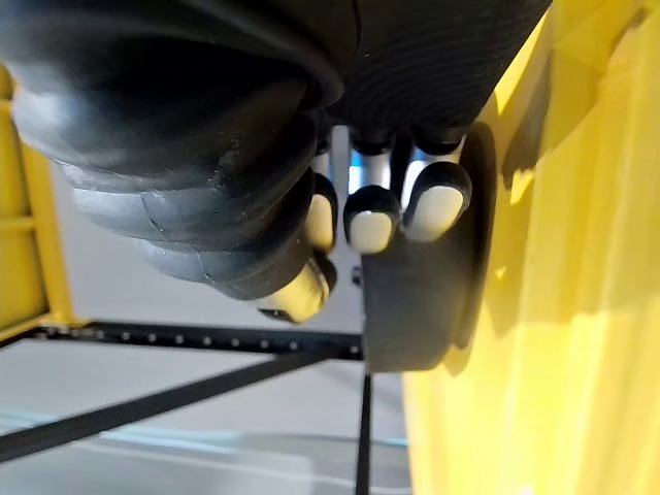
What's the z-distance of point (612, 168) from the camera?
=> Approx. 0.096 metres
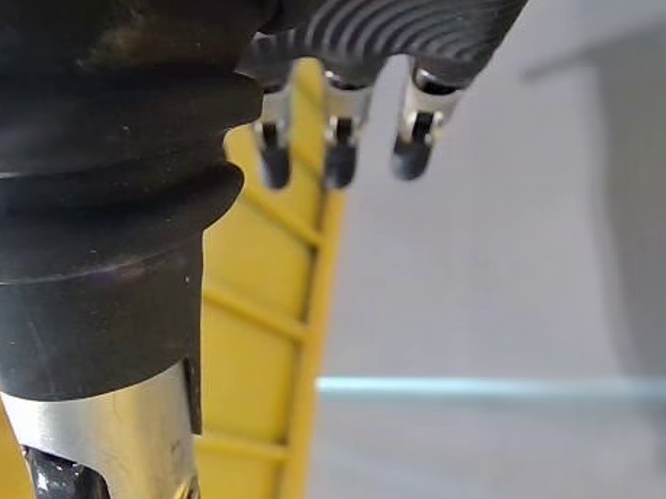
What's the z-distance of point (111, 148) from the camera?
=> Approx. 0.048 metres
